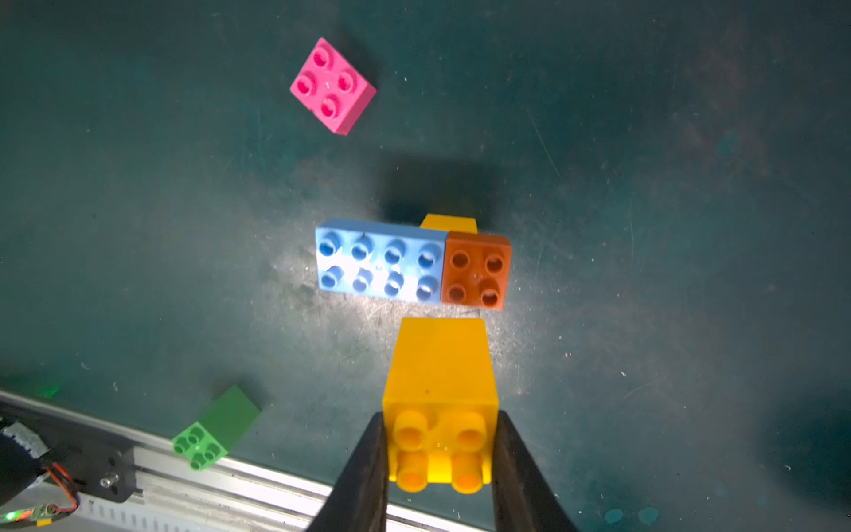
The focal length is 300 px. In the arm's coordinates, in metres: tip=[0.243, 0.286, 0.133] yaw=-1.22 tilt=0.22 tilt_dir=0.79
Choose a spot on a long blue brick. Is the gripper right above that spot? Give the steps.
Long blue brick: pixel (379, 260)
Spot straight below the gripper: (433, 431)
Gap right in the picture ≈ -0.032 m
Gap up in the picture ≈ 0.036 m
Picture right, in the arm's axes = (cos(yaw), sin(yaw)) = (cos(-1.22), sin(-1.22)) = (0.344, -0.939)
Picture up, in the arm's axes = (-sin(yaw), cos(yaw)) = (0.939, 0.344)
Move = gap right * picture right + gap up * picture up = -0.032 * (0.344, -0.939) + 0.036 * (0.939, 0.344) = (0.023, 0.042) m
Target = tip + move = (0.243, 0.286) + (0.023, 0.042) = (0.266, 0.328) m
Distance to move = sqrt(0.023^2 + 0.042^2) = 0.048 m
Lined up (within 0.02 m)? 0.048 >= 0.02, so no
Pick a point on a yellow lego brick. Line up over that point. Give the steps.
Yellow lego brick: pixel (440, 390)
Spot straight below the gripper: (433, 431)
Gap right in the picture ≈ 0.003 m
Gap up in the picture ≈ 0.019 m
Picture right, in the arm's axes = (cos(yaw), sin(yaw)) = (cos(-1.22), sin(-1.22)) = (0.344, -0.939)
Picture up, in the arm's axes = (-sin(yaw), cos(yaw)) = (0.939, 0.344)
Move = gap right * picture right + gap up * picture up = 0.003 * (0.344, -0.939) + 0.019 * (0.939, 0.344) = (0.019, 0.004) m
Target = tip + move = (0.243, 0.286) + (0.019, 0.004) = (0.262, 0.290) m
Distance to move = sqrt(0.019^2 + 0.004^2) = 0.019 m
Lined up already (within 0.02 m)? 0.019 < 0.02, so yes
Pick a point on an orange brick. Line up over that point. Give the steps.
Orange brick: pixel (477, 274)
Spot straight below the gripper: (433, 431)
Gap right in the picture ≈ 0.015 m
Gap up in the picture ≈ 0.030 m
Picture right, in the arm's axes = (cos(yaw), sin(yaw)) = (cos(-1.22), sin(-1.22)) = (0.344, -0.939)
Picture up, in the arm's axes = (-sin(yaw), cos(yaw)) = (0.939, 0.344)
Move = gap right * picture right + gap up * picture up = 0.015 * (0.344, -0.939) + 0.030 * (0.939, 0.344) = (0.033, -0.004) m
Target = tip + move = (0.243, 0.286) + (0.033, -0.004) = (0.276, 0.282) m
Distance to move = sqrt(0.033^2 + (-0.004)^2) = 0.033 m
Lined up already (within 0.02 m)? 0.033 >= 0.02, so no
